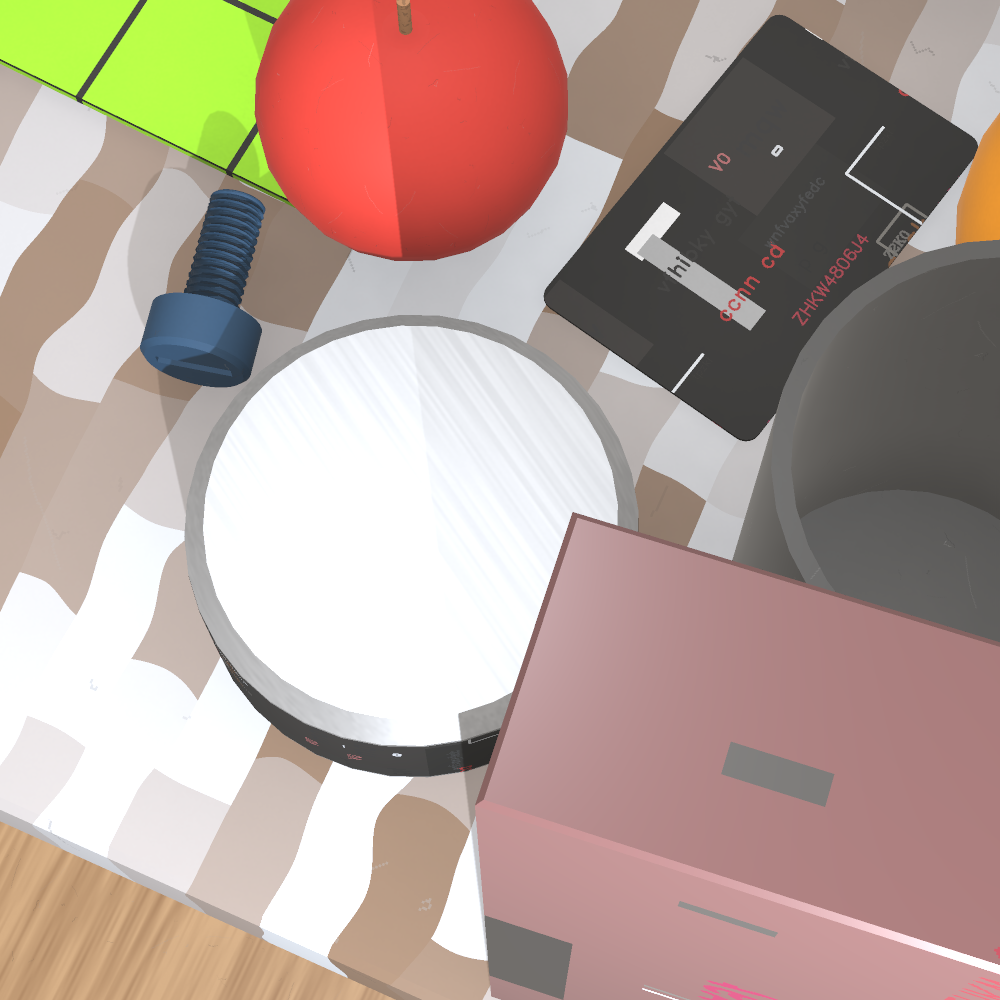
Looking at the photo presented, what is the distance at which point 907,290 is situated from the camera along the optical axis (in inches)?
14.09

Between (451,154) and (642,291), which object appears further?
(642,291)

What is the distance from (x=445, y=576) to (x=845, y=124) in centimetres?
14.3

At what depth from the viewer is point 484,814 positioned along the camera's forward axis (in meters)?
0.262

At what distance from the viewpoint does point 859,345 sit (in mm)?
370

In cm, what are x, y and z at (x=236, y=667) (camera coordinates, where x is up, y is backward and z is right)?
(-3.1, -41.9, -4.8)

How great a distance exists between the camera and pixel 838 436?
0.416 meters

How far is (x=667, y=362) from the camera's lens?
47.1 centimetres

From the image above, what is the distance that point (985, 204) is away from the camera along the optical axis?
426 mm

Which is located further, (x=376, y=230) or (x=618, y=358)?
(x=618, y=358)

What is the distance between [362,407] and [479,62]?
0.224 feet

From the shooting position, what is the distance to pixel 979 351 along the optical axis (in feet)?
1.279

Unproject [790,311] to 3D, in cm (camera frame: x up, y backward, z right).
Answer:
(3.9, -47.4, 6.0)

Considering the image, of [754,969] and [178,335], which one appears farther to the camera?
[178,335]

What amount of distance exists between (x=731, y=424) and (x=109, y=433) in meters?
0.127

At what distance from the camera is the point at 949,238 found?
48.0 cm

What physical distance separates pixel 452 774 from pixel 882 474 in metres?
0.102

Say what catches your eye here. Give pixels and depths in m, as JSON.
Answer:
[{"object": "bolt", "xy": [209, 307], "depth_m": 0.452}, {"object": "card", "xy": [759, 223], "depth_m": 0.481}]
